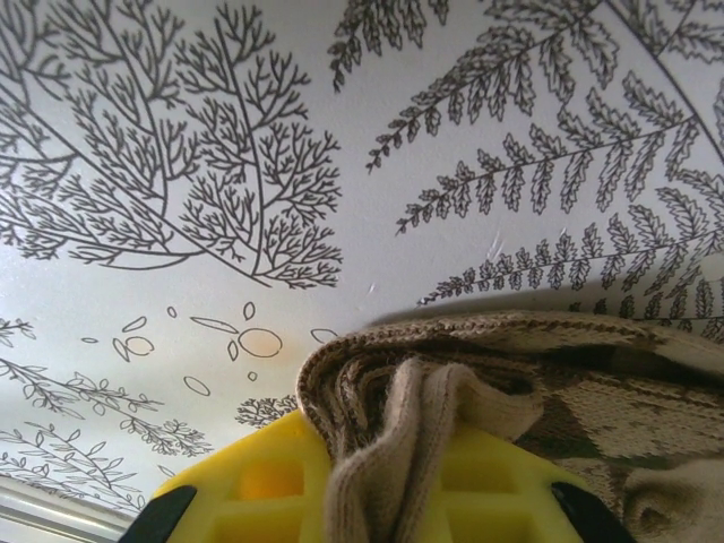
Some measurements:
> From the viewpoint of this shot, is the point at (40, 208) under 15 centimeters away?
yes
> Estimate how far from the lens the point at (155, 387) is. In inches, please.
4.0 inches
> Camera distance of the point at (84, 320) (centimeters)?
8.7 centimeters
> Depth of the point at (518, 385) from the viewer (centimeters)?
9.0 centimeters
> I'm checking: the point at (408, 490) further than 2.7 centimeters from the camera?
yes
